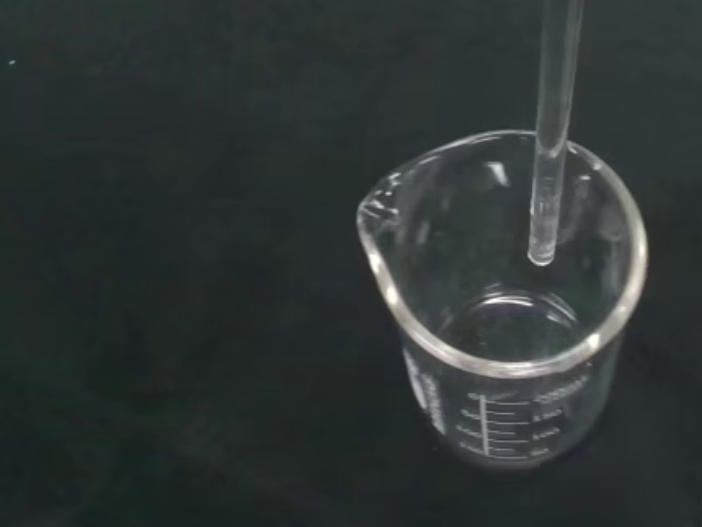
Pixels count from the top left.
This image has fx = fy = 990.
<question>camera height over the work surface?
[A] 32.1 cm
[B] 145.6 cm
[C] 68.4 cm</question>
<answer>[A] 32.1 cm</answer>
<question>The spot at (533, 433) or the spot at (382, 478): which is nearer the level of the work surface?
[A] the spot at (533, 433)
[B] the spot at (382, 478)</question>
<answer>[B] the spot at (382, 478)</answer>
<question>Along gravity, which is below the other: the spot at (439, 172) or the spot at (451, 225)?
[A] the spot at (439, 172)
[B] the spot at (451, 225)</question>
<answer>[B] the spot at (451, 225)</answer>
